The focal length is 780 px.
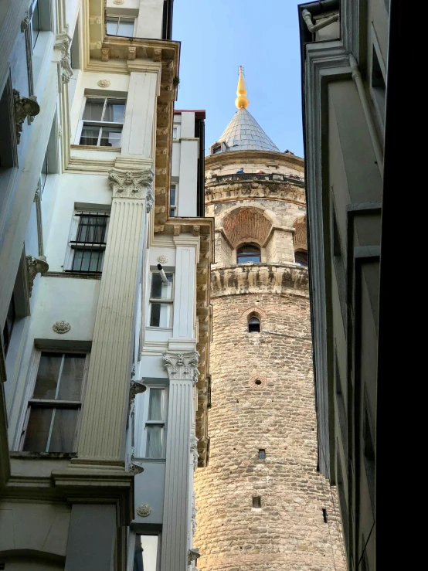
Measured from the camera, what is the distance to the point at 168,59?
58.1 ft

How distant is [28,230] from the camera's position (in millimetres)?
11750

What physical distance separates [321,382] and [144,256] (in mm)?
5357

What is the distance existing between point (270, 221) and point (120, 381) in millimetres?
32411

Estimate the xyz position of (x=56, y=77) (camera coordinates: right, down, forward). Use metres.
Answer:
(-2.59, -3.42, 12.77)

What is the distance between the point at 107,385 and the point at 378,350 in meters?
5.58

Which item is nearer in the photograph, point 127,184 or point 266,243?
point 127,184

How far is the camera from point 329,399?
16.5m

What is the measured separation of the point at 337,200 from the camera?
11.2m

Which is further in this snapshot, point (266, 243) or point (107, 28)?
point (266, 243)

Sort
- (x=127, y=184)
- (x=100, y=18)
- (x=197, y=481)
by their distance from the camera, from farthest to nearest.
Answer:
1. (x=197, y=481)
2. (x=100, y=18)
3. (x=127, y=184)

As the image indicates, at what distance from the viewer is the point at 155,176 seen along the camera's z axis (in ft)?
64.9

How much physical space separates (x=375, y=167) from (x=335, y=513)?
893 inches

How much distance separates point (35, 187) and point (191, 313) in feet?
28.3

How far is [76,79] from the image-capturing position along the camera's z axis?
1655cm

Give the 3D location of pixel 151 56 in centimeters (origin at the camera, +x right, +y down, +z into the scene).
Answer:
(-140, -515, 1748)

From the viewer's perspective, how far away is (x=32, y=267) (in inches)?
465

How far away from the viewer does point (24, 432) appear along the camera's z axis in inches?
424

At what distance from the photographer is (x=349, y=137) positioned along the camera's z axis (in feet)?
33.4

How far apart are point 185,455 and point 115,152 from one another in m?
6.39

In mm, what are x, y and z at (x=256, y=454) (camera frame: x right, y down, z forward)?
(1686, 6774, 31062)

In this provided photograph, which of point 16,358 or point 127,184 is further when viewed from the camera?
point 127,184

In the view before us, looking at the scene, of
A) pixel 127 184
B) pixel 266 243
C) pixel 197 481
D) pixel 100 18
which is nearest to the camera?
pixel 127 184
